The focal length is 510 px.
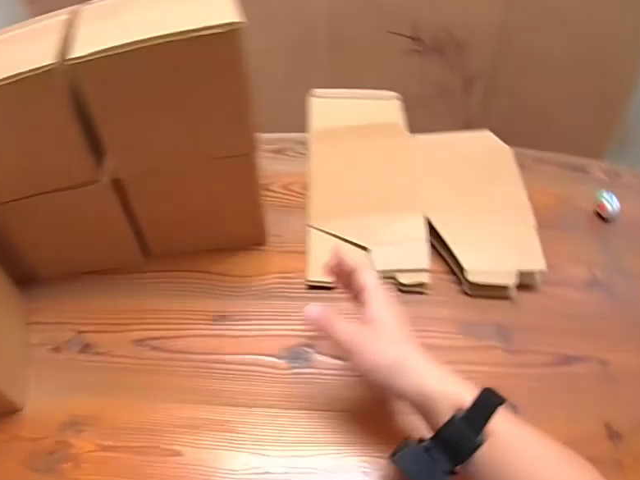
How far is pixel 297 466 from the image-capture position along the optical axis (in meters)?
0.453

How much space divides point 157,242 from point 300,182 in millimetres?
218

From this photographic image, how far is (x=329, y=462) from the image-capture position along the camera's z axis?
457 mm

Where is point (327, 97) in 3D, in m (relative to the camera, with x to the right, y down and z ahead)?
(0.019, -0.240, 0.828)

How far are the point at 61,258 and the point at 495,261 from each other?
52.7cm

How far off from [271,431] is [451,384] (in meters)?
0.198

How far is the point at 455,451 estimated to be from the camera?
38.5cm

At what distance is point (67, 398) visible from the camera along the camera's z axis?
0.489 meters

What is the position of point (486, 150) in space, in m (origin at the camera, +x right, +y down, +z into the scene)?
(0.244, -0.139, 0.704)

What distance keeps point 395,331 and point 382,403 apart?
0.446 feet

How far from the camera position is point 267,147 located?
756 millimetres

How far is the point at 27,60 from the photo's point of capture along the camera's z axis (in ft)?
1.277

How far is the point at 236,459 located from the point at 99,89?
38.2 cm

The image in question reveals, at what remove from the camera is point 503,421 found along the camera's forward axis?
366 mm

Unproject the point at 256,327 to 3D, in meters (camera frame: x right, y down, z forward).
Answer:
(-0.072, 0.099, 0.561)

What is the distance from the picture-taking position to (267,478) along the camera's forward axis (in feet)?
1.446

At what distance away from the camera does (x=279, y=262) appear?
631mm

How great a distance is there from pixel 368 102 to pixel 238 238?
358 mm
